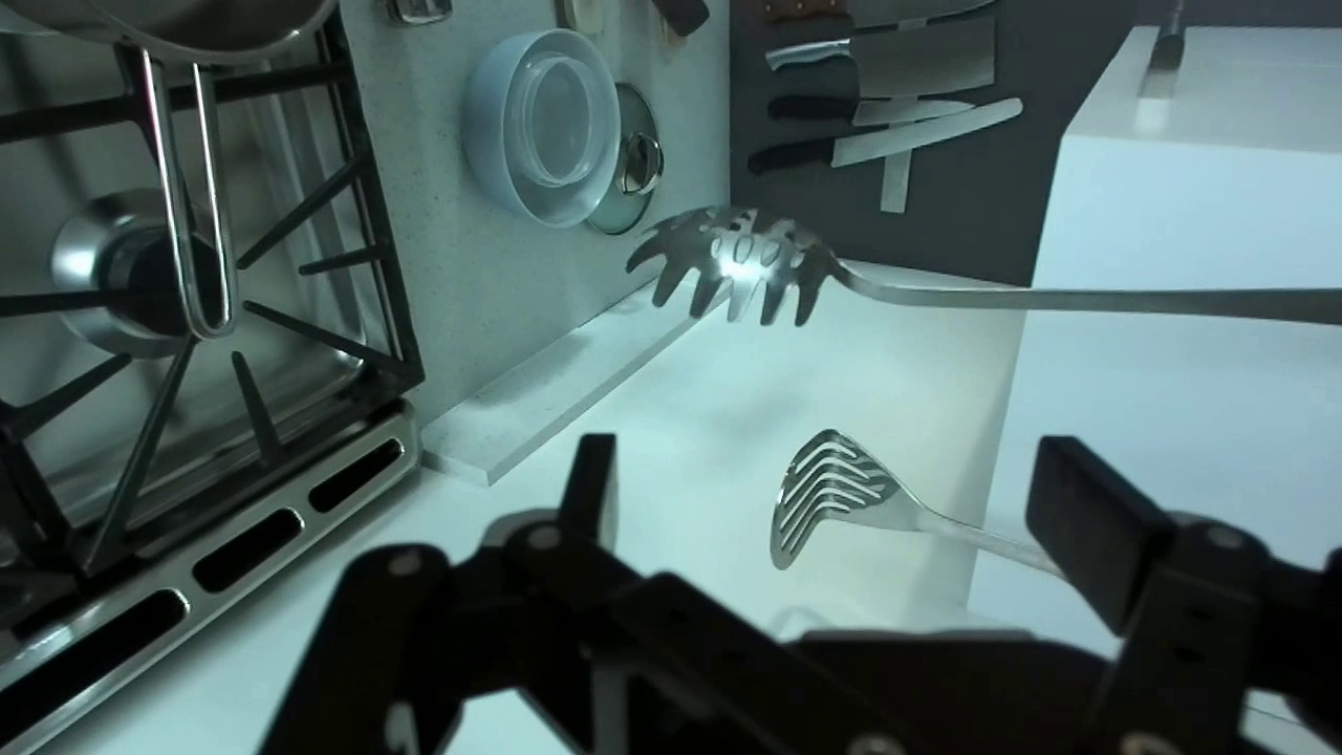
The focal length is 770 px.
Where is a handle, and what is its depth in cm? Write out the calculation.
Location: (803, 54)
Opposite edges: (767, 61), (849, 45)
Apparent size = √((849 − 767)² + (61 − 45)²) = 84 px
Physical size ≈ 11.4 cm
Distance = focal length × physical size / apparent size = 770 × 11.4 / 84 = 104.5 cm
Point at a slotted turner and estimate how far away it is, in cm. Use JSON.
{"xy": [841, 489], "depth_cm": 48.8}
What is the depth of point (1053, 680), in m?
0.089
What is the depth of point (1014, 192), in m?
0.986
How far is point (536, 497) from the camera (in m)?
0.664
